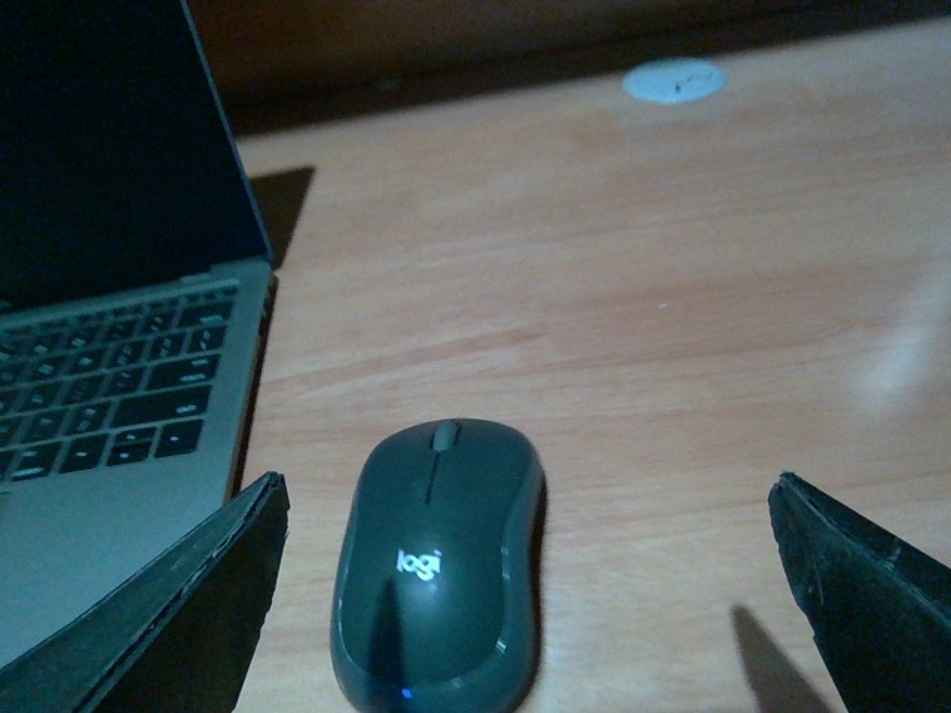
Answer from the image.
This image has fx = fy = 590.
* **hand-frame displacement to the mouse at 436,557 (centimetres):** left by 1.9; down by 6.0; forward by 4.0
